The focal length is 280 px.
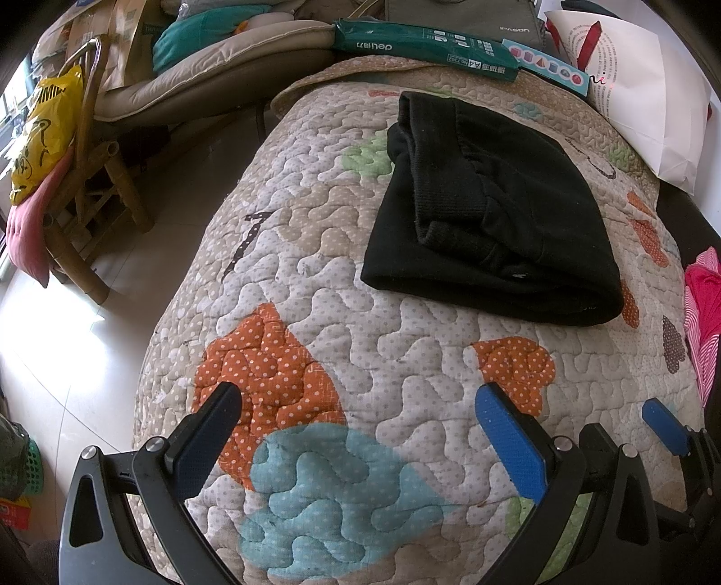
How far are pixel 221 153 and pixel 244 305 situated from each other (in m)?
0.945

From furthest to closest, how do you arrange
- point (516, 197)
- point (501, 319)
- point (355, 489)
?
1. point (501, 319)
2. point (516, 197)
3. point (355, 489)

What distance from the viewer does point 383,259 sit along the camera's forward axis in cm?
14.0

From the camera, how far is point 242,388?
12.7 centimetres

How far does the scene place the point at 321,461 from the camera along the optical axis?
0.363 ft

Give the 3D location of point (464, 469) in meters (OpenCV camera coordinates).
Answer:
(0.051, 0.081, 0.110)

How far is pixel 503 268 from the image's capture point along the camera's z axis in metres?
0.135

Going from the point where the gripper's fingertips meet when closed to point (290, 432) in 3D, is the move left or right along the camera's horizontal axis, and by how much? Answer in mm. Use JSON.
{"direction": "left", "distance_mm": 32}

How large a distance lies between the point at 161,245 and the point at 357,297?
2.295 feet

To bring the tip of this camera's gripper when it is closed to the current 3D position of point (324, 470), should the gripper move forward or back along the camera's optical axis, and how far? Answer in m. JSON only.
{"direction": "back", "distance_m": 0.022}

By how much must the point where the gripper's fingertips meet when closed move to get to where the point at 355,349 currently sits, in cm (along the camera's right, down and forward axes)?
(-0.2, -1.1, 0.7)

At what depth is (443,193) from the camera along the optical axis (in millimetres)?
131

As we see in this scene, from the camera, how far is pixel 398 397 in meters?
0.127

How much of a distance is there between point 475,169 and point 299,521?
0.670 feet

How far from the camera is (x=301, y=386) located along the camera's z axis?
127 mm

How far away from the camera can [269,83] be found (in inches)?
13.61

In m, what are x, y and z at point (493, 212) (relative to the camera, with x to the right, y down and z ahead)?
(0.068, -0.046, 0.124)

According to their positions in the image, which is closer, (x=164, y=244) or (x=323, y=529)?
(x=323, y=529)

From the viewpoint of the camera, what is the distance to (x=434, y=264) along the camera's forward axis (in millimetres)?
136

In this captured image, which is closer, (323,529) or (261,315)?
(323,529)

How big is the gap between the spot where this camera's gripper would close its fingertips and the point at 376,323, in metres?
0.029

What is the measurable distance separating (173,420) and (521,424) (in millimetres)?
171

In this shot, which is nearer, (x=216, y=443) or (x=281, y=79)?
(x=216, y=443)

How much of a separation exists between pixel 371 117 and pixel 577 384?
0.315 meters

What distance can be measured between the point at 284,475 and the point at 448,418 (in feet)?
0.274

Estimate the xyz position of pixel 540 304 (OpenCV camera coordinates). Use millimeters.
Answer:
(108, 1, 141)

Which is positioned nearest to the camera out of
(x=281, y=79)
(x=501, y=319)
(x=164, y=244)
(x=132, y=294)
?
(x=501, y=319)
